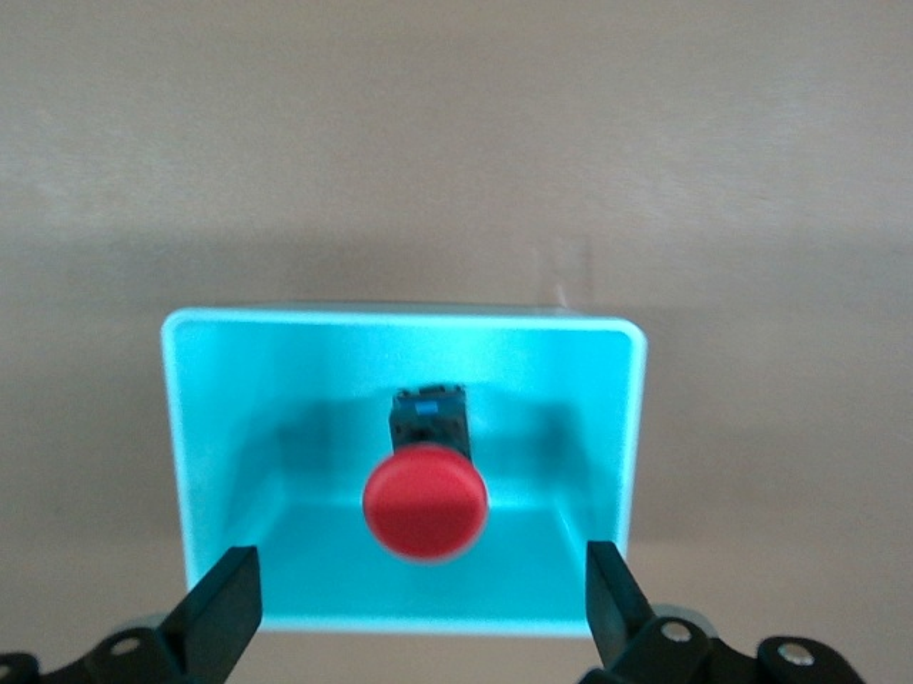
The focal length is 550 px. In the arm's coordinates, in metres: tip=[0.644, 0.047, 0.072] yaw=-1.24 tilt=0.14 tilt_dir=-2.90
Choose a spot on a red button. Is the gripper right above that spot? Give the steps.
Red button: at (424, 503)
Going straight down, the gripper lands at: (428, 535)
Error right in the image ≈ -0.001 m
Error up in the image ≈ 0.011 m
Image right, in the arm's axes = (cos(yaw), sin(yaw)) = (cos(-1.24), sin(-1.24)) = (0.325, -0.946)
Image up, in the arm's axes = (-sin(yaw), cos(yaw)) = (0.946, 0.325)
Move = error right · image right + error up · image up = -0.001 · (0.325, -0.946) + 0.011 · (0.946, 0.325) = (0.010, 0.005) m
Goal = tip + move = (0.644, 0.047) + (0.010, 0.005) = (0.654, 0.052) m
Distance to move = √(0.010² + 0.005²) = 0.011 m
Lined up (within 0.02 m)? 0.011 < 0.02, so yes
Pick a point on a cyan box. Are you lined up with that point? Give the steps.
Cyan box: at (193, 426)
Going straight down, the gripper lands at: (428, 535)
Error right in the image ≈ -0.073 m
Error up in the image ≈ 0.036 m
Image right, in the arm's axes = (cos(yaw), sin(yaw)) = (cos(-1.24), sin(-1.24)) = (0.325, -0.946)
Image up, in the arm's axes = (-sin(yaw), cos(yaw)) = (0.946, 0.325)
Move = error right · image right + error up · image up = -0.073 · (0.325, -0.946) + 0.036 · (0.946, 0.325) = (0.010, 0.081) m
Goal = tip + move = (0.644, 0.047) + (0.010, 0.081) = (0.654, 0.128) m
Distance to move = √(0.010² + 0.081²) = 0.082 m
Lined up (within 0.02 m)? 0.082 ≥ 0.02, so no
